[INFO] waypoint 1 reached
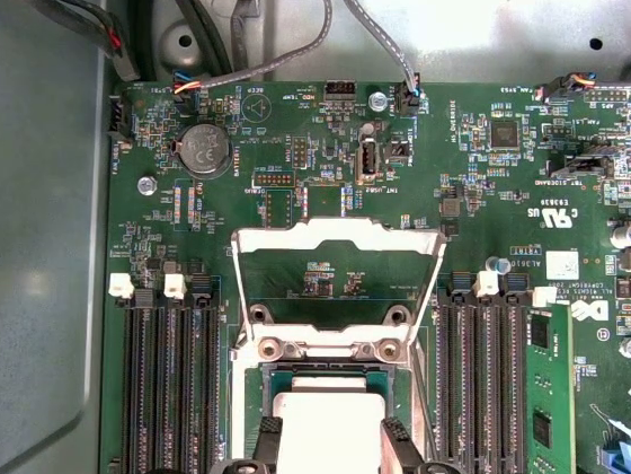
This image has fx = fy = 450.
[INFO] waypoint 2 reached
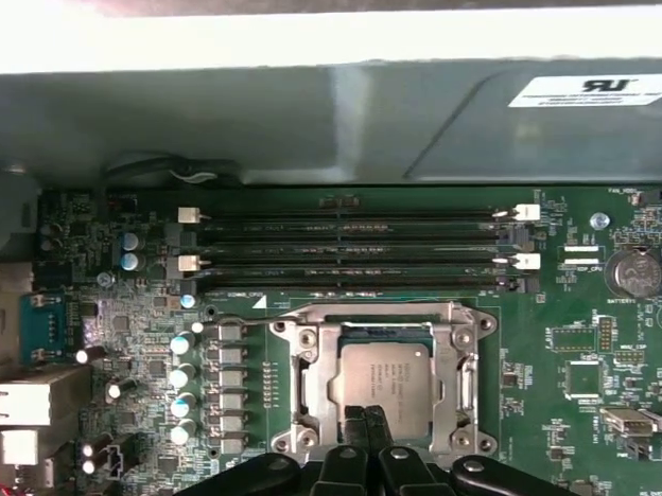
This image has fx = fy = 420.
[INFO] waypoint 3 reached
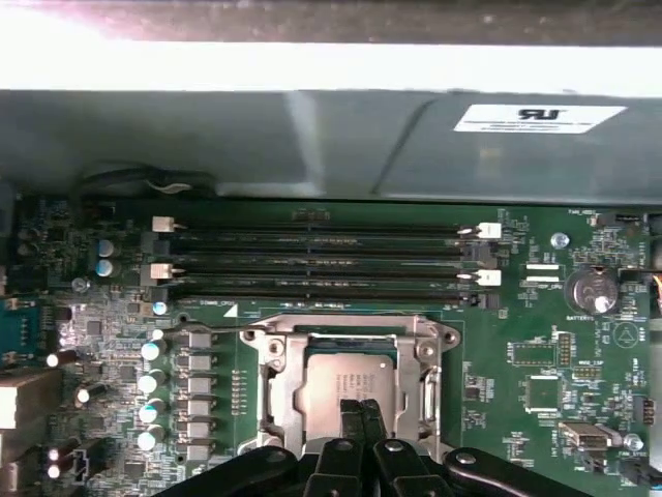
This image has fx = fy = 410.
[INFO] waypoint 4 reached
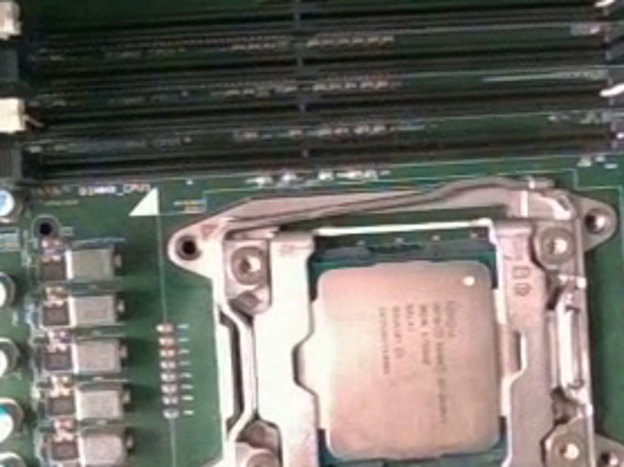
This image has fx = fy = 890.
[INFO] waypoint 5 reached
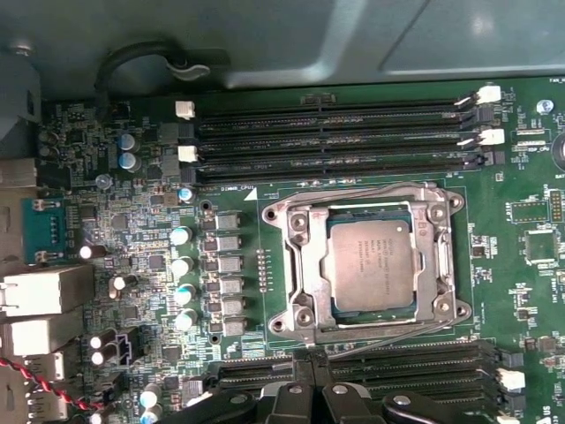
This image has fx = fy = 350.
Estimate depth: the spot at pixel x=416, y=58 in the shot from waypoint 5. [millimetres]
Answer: 157 millimetres
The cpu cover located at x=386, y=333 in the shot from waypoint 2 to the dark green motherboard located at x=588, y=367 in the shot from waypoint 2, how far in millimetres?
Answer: 95 millimetres
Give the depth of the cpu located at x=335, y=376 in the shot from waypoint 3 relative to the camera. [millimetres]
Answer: 185 millimetres
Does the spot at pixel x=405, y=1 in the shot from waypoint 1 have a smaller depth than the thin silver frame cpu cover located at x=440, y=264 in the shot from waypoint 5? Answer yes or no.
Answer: no
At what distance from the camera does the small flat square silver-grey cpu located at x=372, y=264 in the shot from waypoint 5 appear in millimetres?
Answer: 169 millimetres
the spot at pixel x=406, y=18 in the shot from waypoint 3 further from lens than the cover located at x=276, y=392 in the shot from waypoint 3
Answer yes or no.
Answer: no
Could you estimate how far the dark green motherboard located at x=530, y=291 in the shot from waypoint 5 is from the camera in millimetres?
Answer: 180 millimetres
